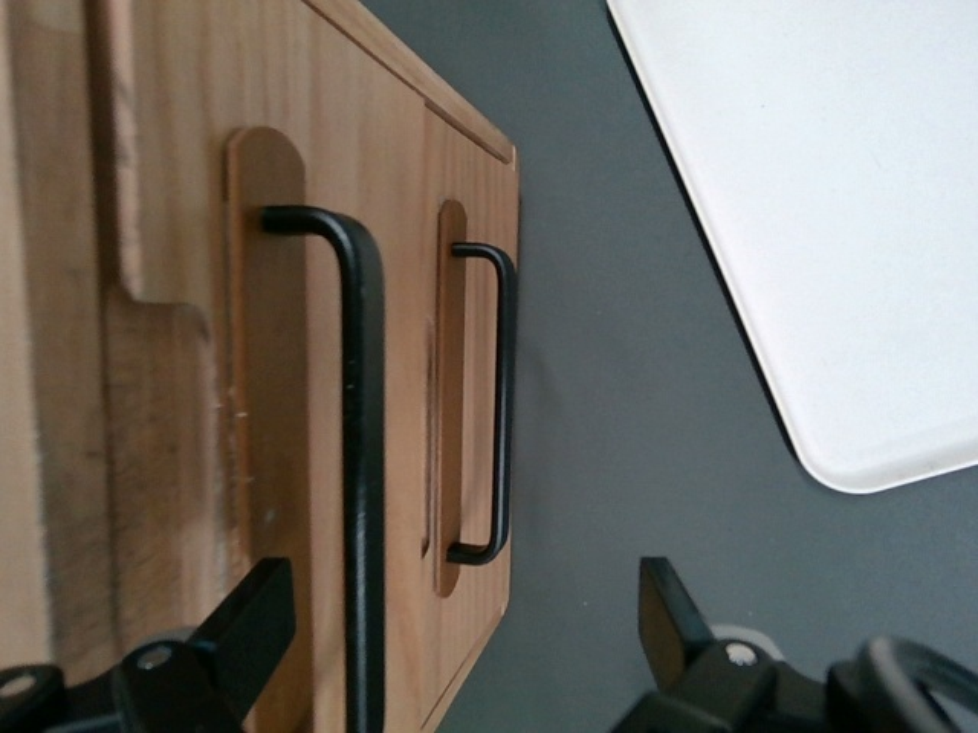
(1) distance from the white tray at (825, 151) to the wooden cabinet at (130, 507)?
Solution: Around 15.5 in.
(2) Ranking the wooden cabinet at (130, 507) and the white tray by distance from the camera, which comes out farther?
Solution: The white tray is further.
